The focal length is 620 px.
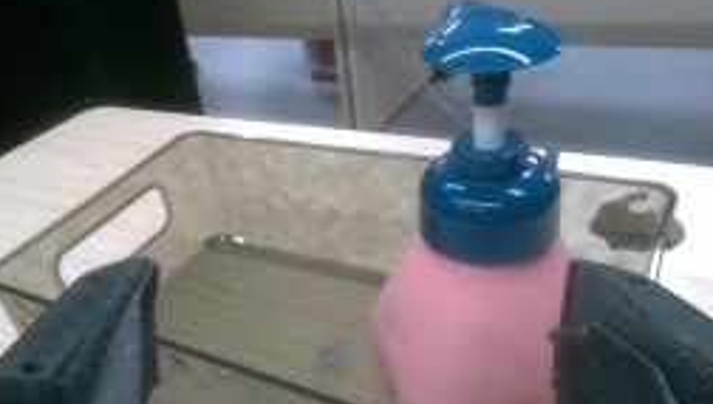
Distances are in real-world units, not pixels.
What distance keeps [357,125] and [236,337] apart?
1.58m

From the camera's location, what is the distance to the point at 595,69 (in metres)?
2.28

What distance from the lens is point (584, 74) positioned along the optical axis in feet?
7.36

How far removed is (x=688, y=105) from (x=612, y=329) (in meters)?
2.13

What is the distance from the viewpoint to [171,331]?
1.066ft

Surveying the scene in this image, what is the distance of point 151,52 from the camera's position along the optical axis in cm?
140.4

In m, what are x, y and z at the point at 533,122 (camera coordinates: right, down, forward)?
(0.542, -0.241, 1.994)

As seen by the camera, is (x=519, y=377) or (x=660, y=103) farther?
(x=660, y=103)

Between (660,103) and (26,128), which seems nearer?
(26,128)

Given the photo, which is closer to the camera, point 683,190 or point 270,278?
point 270,278

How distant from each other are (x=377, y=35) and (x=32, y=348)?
1.75 metres

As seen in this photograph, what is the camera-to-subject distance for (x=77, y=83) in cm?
137.8

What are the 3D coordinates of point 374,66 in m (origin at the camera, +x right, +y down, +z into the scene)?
(0.047, -0.386, 1.817)

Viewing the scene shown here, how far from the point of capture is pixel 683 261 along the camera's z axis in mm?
339

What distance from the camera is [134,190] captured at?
332mm

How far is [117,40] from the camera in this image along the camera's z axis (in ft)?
4.64

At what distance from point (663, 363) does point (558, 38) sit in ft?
0.31
